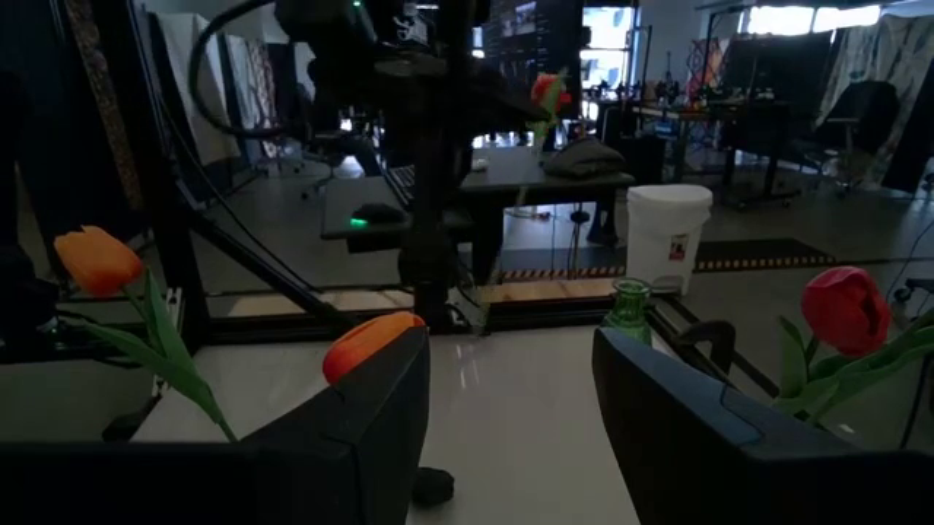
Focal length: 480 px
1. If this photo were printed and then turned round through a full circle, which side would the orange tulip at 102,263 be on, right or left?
Left.
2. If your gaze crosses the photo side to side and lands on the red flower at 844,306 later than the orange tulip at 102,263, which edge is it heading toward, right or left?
Right.
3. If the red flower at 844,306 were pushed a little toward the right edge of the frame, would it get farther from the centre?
Yes.
